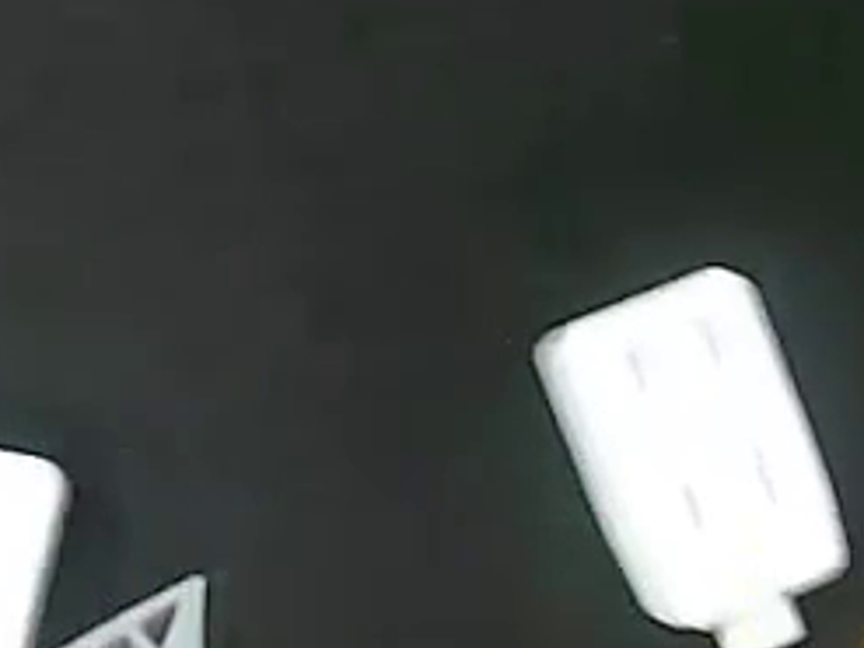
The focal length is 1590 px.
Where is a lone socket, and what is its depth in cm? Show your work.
Position in the image: (690, 436)
Edges: (596, 517), (811, 431)
Apparent size = √((811 − 596)² + (517 − 431)²) = 232 px
Actual size ≈ 3.5 cm
Depth = focal length × actual size ÷ apparent size = 1590 × 3.5 ÷ 232 = 24.0 cm
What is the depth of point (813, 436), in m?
0.255
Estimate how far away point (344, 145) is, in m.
0.256
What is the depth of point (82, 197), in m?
0.251
